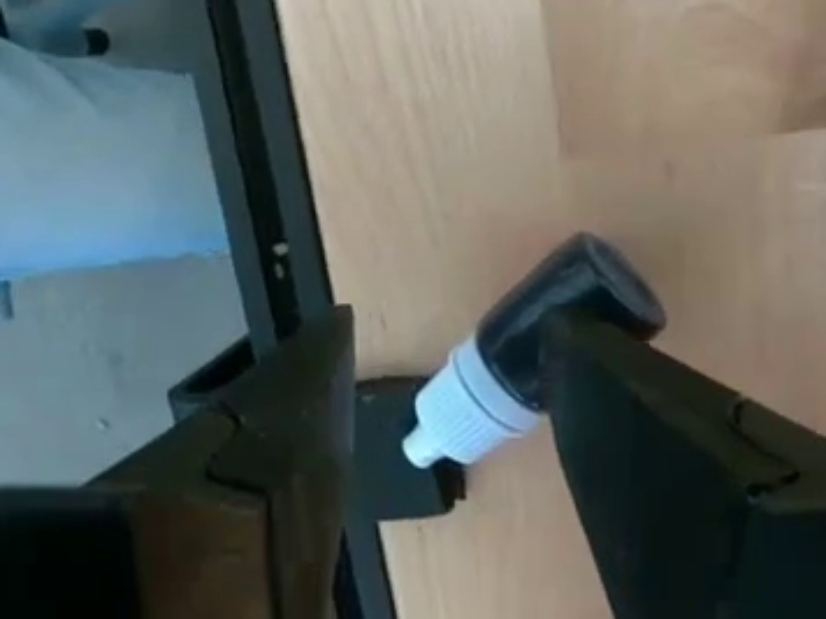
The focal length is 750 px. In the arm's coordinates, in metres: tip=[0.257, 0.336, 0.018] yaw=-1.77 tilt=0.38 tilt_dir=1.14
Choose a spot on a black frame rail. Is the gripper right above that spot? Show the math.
Black frame rail: pixel (247, 133)
Spot straight below the gripper: (466, 303)
Error right in the image: about -0.038 m
Error up in the image: about 0.025 m
Image right, in the arm's axes = (cos(yaw), sin(yaw)) = (cos(-1.77), sin(-1.77)) = (-0.198, -0.980)
Image up, in the arm's axes = (-sin(yaw), cos(yaw)) = (0.980, -0.198)
Move = error right * image right + error up * image up = -0.038 * (-0.198, -0.980) + 0.025 * (0.980, -0.198) = (0.032, 0.032) m
New position = tip + move = (0.257, 0.336) + (0.032, 0.032) = (0.289, 0.368) m
Length of the move = sqrt(0.032^2 + 0.032^2) = 0.045 m
Lined up (within 0.02 m)? 0.045 >= 0.02, so no
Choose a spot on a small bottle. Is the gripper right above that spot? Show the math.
Small bottle: pixel (523, 360)
Spot straight below the gripper: (466, 303)
Error right in the image: about 0.012 m
Error up in the image: about -0.001 m
Image right, in the arm's axes = (cos(yaw), sin(yaw)) = (cos(-1.77), sin(-1.77)) = (-0.198, -0.980)
Image up, in the arm's axes = (-sin(yaw), cos(yaw)) = (0.980, -0.198)
Move = error right * image right + error up * image up = 0.012 * (-0.198, -0.980) + (-0.001) * (0.980, -0.198) = (-0.003, -0.012) m
New position = tip + move = (0.257, 0.336) + (-0.003, -0.012) = (0.254, 0.324) m
Length of the move = sqrt((-0.003)^2 + (-0.012)^2) = 0.012 m
Lined up (within 0.02 m)? 0.012 < 0.02, so yes
